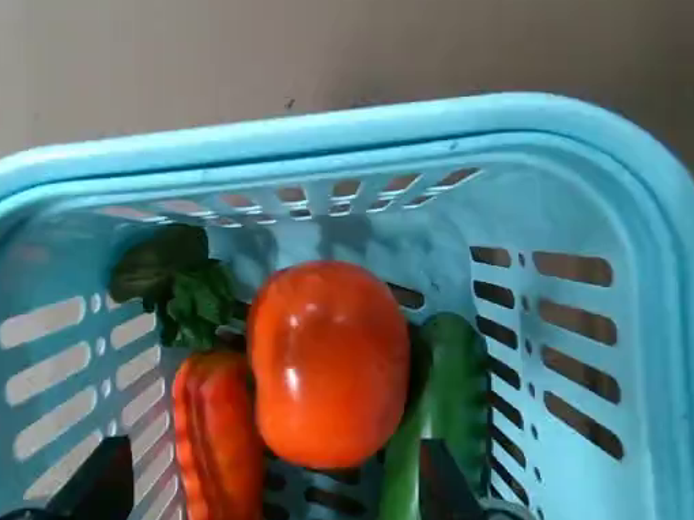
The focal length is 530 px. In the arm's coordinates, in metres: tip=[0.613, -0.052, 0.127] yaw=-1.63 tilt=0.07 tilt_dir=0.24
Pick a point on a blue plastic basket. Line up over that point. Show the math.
Blue plastic basket: at (531, 213)
Where the gripper would land: (287, 401)
Offset right in the picture ≈ 0.083 m
Offset up in the picture ≈ 0.069 m
Picture right, in the arm's axes = (cos(yaw), sin(yaw)) = (cos(-1.63), sin(-1.63)) = (-0.059, -0.998)
Picture up, in the arm's axes = (-sin(yaw), cos(yaw)) = (0.998, -0.059)
Move = offset right × picture right + offset up × picture up = 0.083 × (-0.059, -0.998) + 0.069 × (0.998, -0.059) = (0.064, -0.087) m
Target = tip + move = (0.613, -0.052) + (0.064, -0.087) = (0.677, -0.139) m
Length of the move = √(0.064² + (-0.087)²) = 0.108 m
Lined up before the move (within 0.02 m)? 0.108 ≥ 0.02, so no
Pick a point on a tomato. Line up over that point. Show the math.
Tomato: at (325, 335)
Where the gripper would land: (287, 401)
Offset right in the picture ≈ 0.015 m
Offset up in the picture ≈ 0.024 m
Picture right, in the arm's axes = (cos(yaw), sin(yaw)) = (cos(-1.63), sin(-1.63)) = (-0.059, -0.998)
Picture up, in the arm's axes = (-sin(yaw), cos(yaw)) = (0.998, -0.059)
Move = offset right × picture right + offset up × picture up = 0.015 × (-0.059, -0.998) + 0.024 × (0.998, -0.059) = (0.023, -0.016) m
Target = tip + move = (0.613, -0.052) + (0.023, -0.016) = (0.636, -0.068) m
Length of the move = √(0.023² + (-0.016)²) = 0.028 m
Lined up before the move (within 0.02 m)? 0.028 ≥ 0.02, so no
